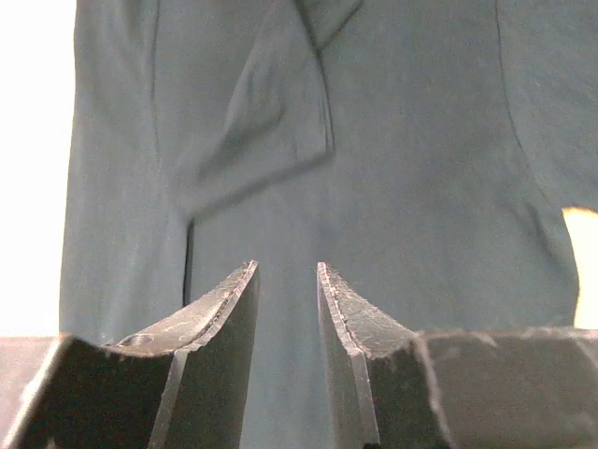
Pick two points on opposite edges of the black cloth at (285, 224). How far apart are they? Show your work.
Actual span ~ 36.0 cm
Edges: (65, 224), (564, 224)
Span in pixels = 564 - 65 = 499 px
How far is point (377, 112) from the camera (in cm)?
24.1
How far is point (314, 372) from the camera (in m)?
0.238
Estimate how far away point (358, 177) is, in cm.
24.1
